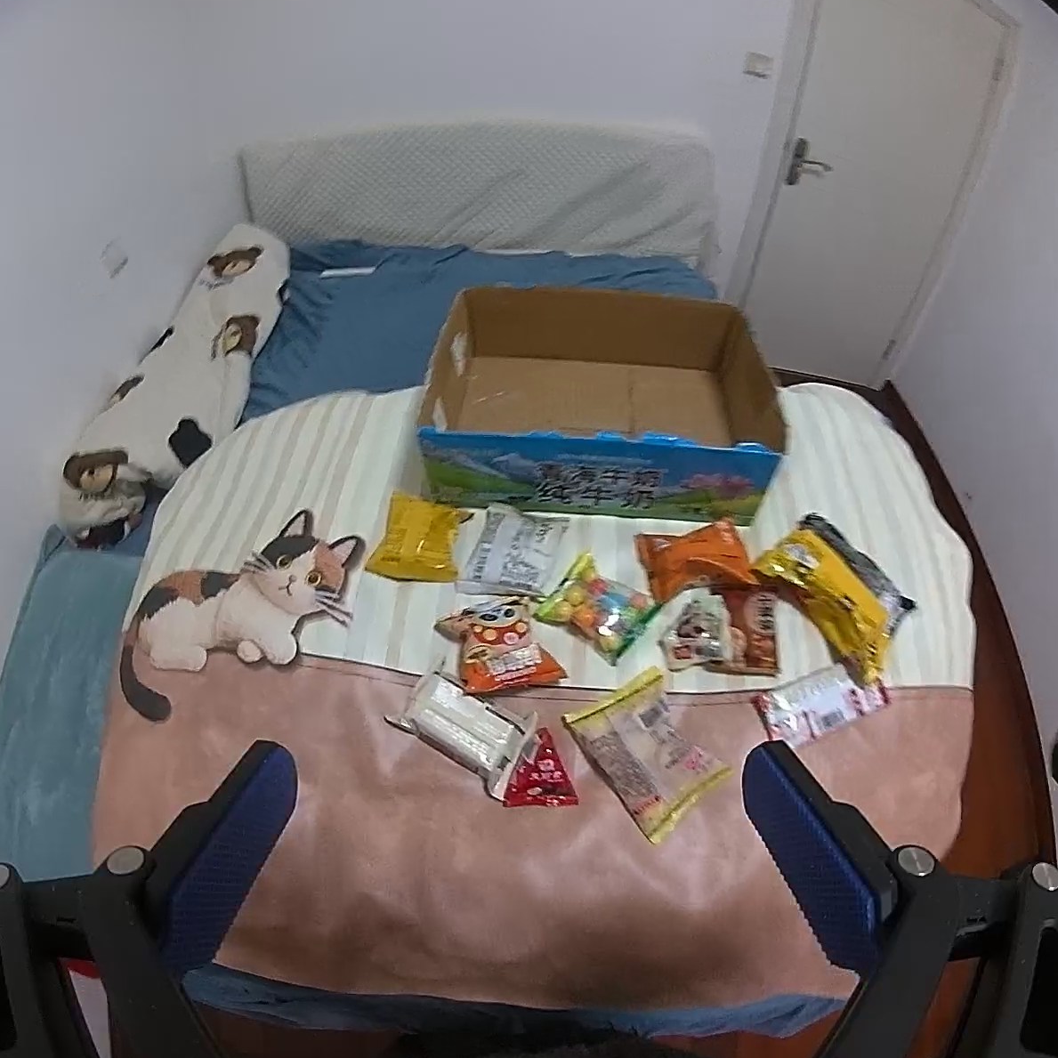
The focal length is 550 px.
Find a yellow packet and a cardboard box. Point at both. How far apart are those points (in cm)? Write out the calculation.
Yellow packet: at (415, 547), depth ≈ 49.3 cm
Cardboard box: at (559, 399), depth ≈ 61.3 cm
Offset across the image ≈ 23.3 cm
Depth offset = 61.3 - 49.3 = 12.0 cm
Distance = √(offset across the image² + depth offset²) = √(23.3² + 12.0²) = 26.2 cm
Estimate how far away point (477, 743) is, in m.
0.42
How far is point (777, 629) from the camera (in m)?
0.46
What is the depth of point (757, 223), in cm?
145.6
